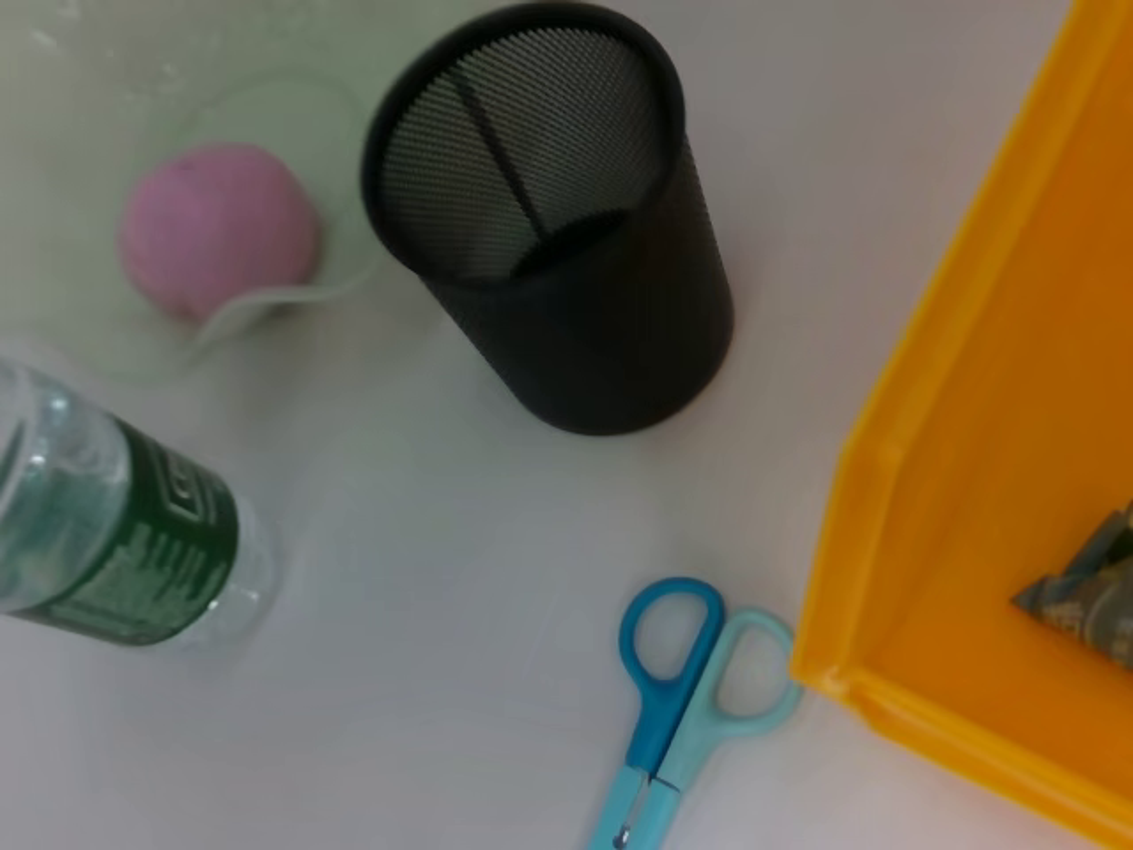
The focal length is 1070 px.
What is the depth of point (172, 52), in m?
0.441
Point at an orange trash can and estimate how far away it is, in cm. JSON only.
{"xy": [992, 445], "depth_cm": 29.9}
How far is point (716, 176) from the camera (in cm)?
36.5
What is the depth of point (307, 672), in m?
0.336
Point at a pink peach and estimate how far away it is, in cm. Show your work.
Location: (218, 229)
Opposite edges: (120, 263), (311, 197)
Span in pixels = sqrt((311 - 120)**2 + (263 - 197)**2) = 202 px
True span ~ 6.7 cm
Distance = focal length * true span / span in pixels = 1070 * 6.7 / 202 = 35.5 cm
